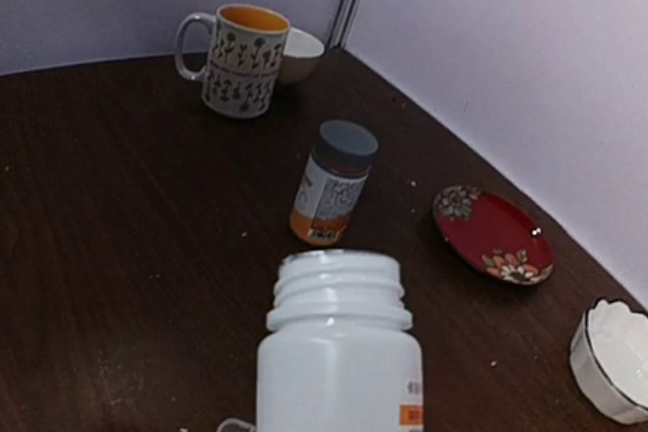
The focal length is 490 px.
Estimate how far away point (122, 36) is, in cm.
65.2
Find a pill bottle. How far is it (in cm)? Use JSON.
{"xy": [339, 363], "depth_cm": 8.2}
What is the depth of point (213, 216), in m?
0.444
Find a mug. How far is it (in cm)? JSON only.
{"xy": [239, 73], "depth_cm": 53.1}
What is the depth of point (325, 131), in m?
0.400
